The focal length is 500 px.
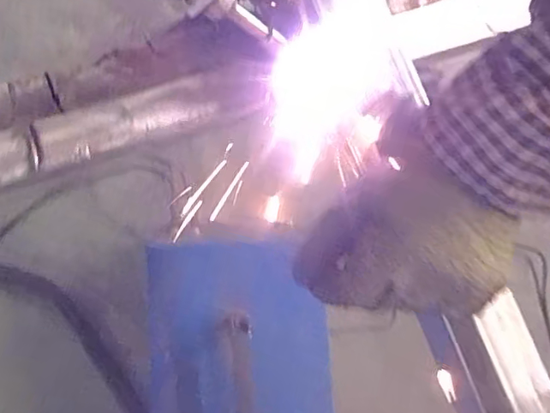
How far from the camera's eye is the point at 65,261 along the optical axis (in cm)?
108.2

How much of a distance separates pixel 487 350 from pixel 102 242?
907mm

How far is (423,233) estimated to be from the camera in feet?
1.001

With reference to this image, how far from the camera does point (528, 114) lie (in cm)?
26.9

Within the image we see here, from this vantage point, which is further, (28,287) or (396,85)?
(28,287)

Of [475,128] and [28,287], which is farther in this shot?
[28,287]

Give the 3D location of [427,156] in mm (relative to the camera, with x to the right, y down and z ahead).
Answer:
(88, -32, 315)

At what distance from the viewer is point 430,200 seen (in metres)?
0.309

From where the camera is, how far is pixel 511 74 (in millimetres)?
278

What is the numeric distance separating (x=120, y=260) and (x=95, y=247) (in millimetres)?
65

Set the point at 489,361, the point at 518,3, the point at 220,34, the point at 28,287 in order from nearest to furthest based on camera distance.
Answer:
1. the point at 489,361
2. the point at 220,34
3. the point at 518,3
4. the point at 28,287

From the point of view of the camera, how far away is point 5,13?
1091 mm

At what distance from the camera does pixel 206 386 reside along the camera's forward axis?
71.0 cm

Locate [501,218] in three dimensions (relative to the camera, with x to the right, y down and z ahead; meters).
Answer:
(0.128, 0.004, 0.317)

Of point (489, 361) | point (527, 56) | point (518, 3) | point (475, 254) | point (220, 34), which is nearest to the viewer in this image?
point (527, 56)

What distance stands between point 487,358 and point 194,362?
0.453 metres

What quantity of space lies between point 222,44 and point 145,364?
92.2cm

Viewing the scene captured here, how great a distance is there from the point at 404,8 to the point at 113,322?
2.975 ft

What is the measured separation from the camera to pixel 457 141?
301 mm

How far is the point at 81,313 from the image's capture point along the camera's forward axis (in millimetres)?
1083

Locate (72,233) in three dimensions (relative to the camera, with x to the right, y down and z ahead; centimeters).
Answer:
(-45.8, 6.0, 108.8)

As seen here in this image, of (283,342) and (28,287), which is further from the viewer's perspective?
(28,287)

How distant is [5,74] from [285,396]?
93.5 centimetres
